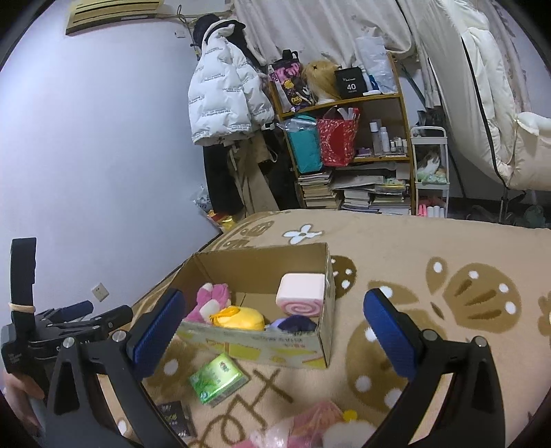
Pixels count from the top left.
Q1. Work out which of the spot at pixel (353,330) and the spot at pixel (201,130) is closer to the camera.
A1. spot at pixel (353,330)

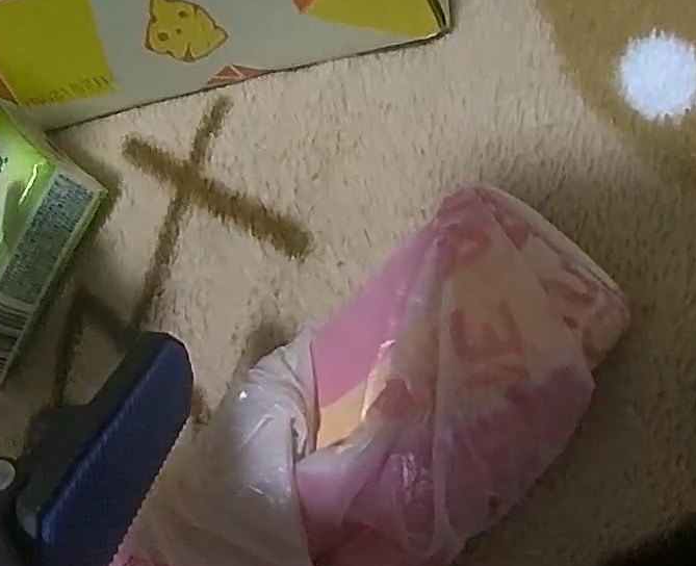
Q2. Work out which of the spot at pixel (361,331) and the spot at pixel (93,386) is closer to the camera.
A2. spot at pixel (361,331)

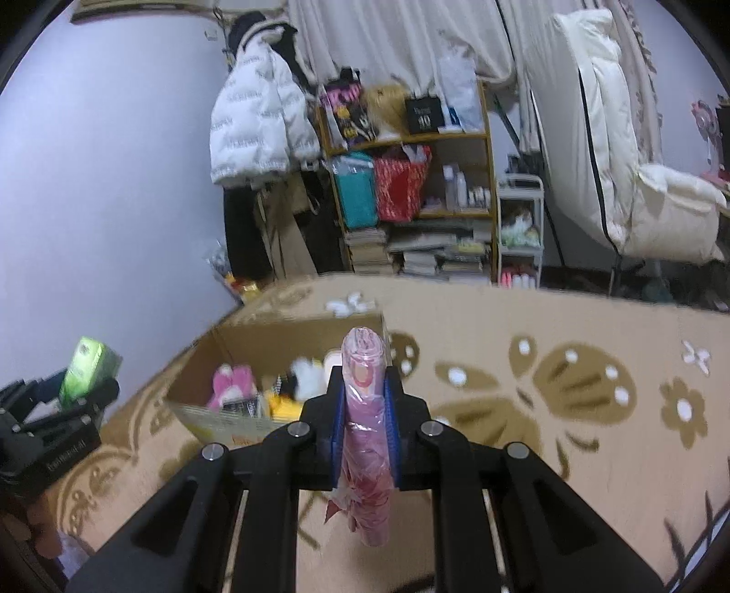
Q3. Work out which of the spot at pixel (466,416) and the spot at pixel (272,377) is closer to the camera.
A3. spot at pixel (466,416)

